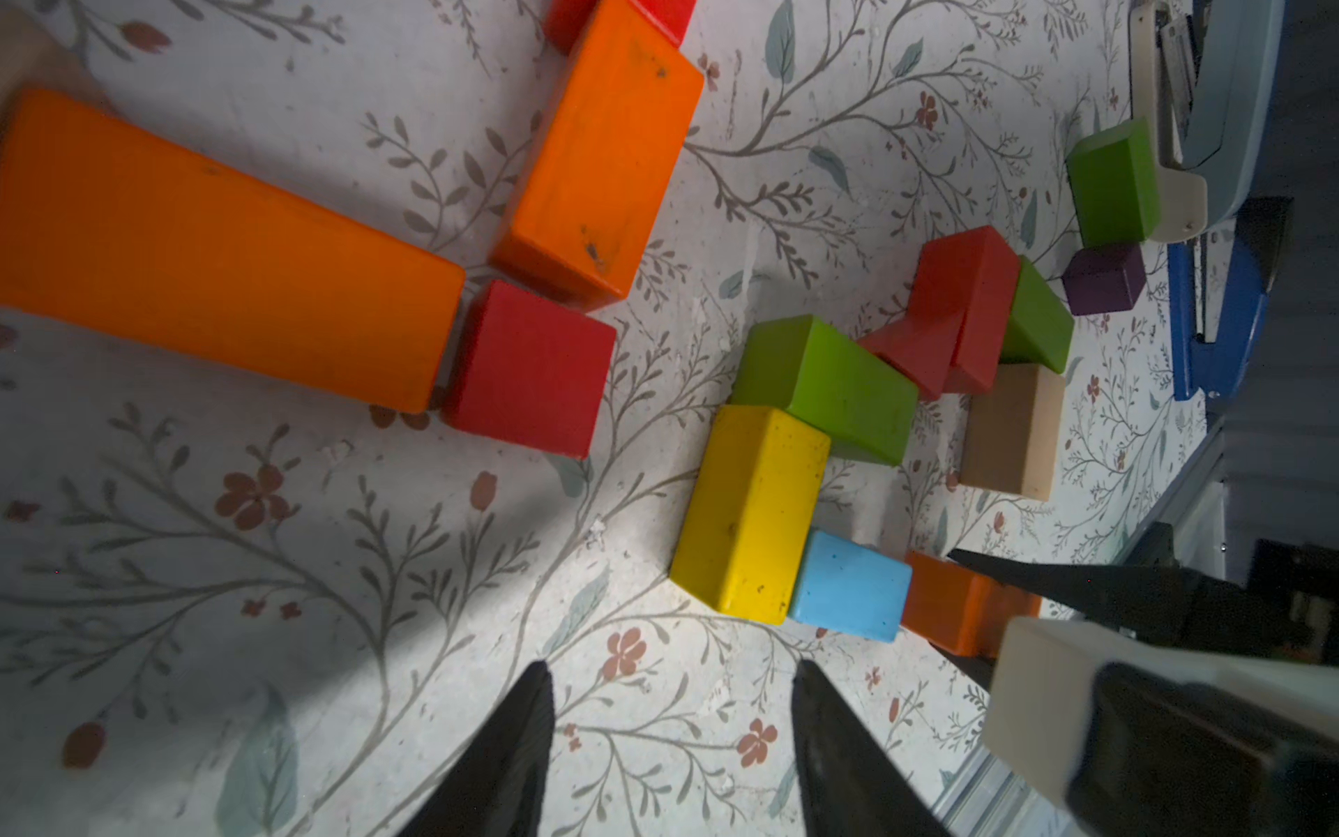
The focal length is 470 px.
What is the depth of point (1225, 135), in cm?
30.7
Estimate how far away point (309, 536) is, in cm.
10.6
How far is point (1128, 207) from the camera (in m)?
0.279
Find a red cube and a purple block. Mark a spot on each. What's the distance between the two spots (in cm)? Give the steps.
Red cube: at (533, 370), depth: about 10.1 cm
Purple block: at (1105, 280), depth: about 27.8 cm
Difference across the image: about 29.5 cm
Depth difference = 27.8 - 10.1 = 17.7 cm
Total distance = sqrt(difference across the image^2 + depth difference^2) = sqrt(29.5^2 + 17.7^2) = 34.4 cm
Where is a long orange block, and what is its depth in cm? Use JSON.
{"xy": [217, 247], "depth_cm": 7.5}
